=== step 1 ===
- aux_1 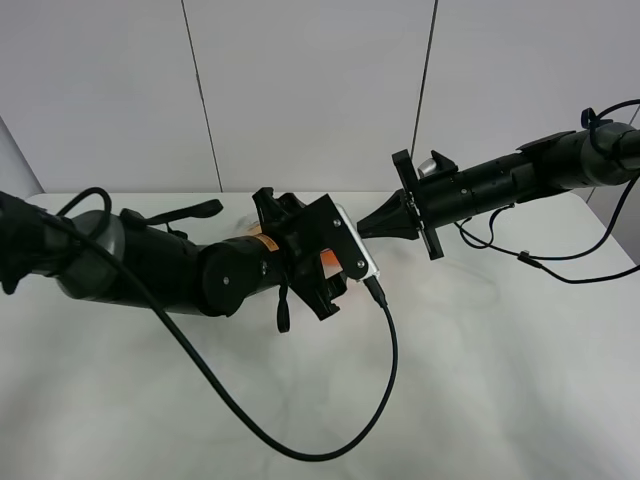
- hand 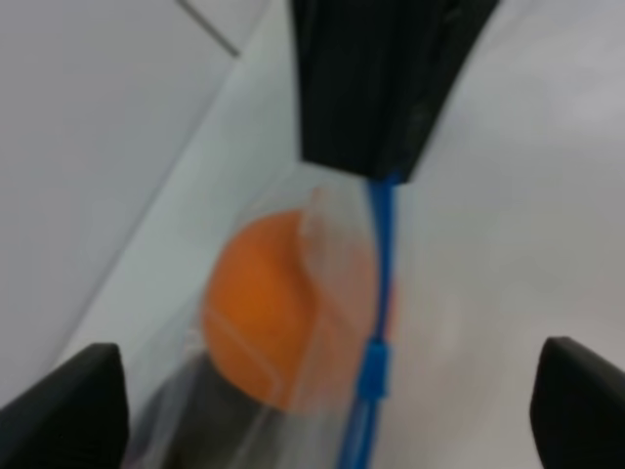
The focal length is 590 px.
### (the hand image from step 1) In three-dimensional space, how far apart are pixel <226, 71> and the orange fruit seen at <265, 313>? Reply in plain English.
My estimate is 34.1 cm.

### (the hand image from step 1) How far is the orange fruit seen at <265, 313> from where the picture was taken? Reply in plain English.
Depth: 24.1 cm.

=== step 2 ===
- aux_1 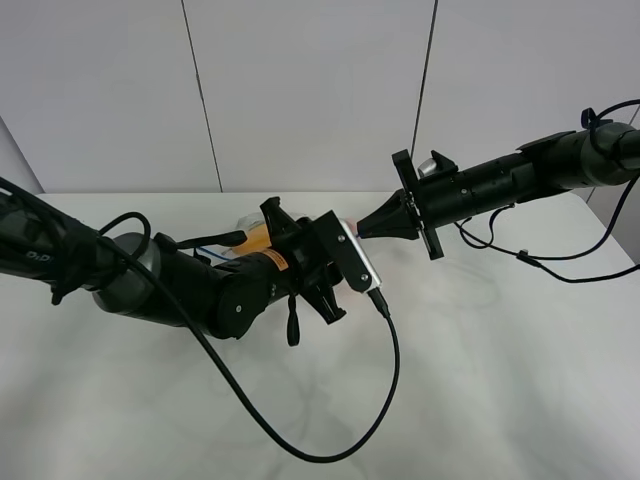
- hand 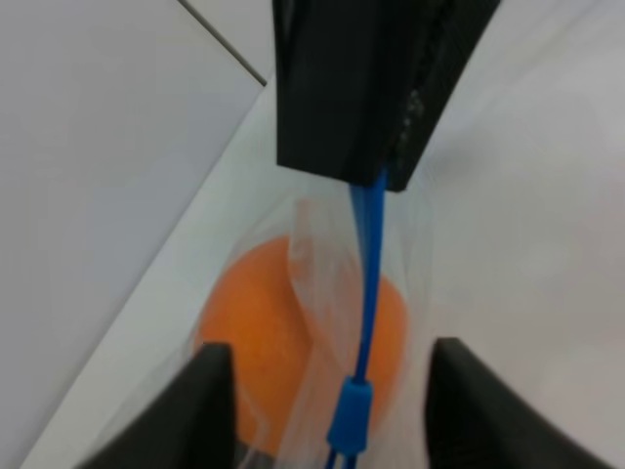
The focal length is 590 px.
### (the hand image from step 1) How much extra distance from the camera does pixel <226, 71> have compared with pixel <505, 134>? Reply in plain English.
21.3 cm more distance.

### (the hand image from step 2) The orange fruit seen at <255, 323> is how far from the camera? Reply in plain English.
22.7 cm.

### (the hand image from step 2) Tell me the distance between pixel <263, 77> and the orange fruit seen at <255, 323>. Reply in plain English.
approx 36.8 cm

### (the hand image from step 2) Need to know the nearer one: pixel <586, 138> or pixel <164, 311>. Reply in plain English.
I'd say pixel <586, 138>.

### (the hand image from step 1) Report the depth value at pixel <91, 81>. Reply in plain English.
Its depth is about 44.7 cm.

